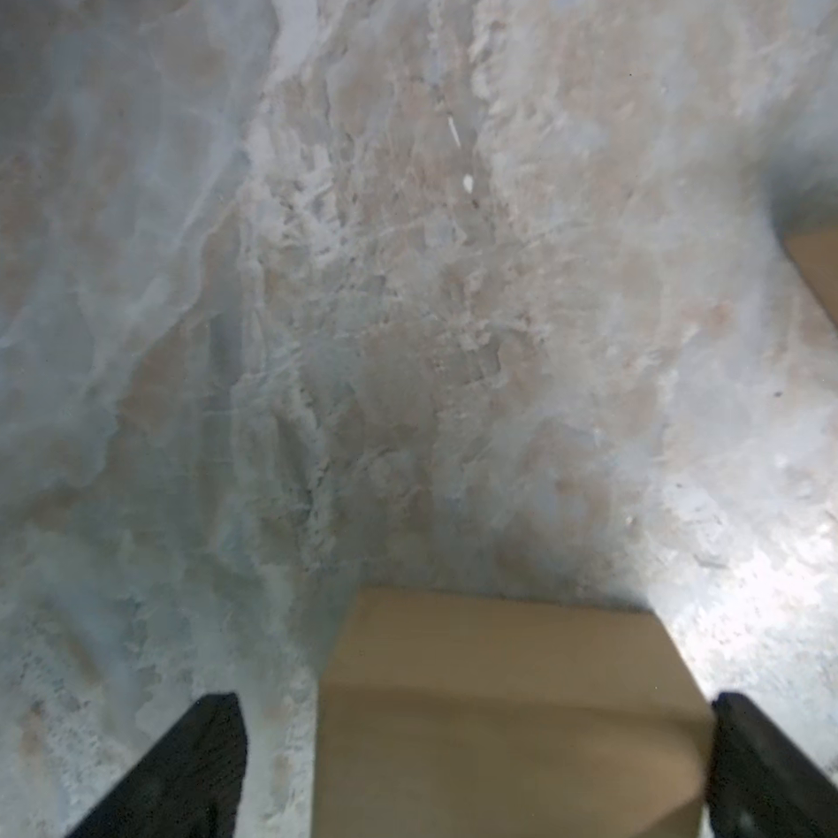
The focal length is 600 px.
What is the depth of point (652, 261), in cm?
10.6
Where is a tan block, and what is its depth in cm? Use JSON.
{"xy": [516, 725], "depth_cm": 8.6}
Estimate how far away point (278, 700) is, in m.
0.119
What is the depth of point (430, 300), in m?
0.108
